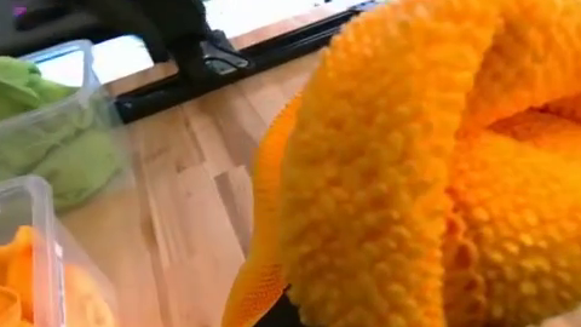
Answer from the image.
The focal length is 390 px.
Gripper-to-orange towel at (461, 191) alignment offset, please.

0.012 m to the right, 0.033 m up

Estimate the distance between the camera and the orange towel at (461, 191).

0.064 m

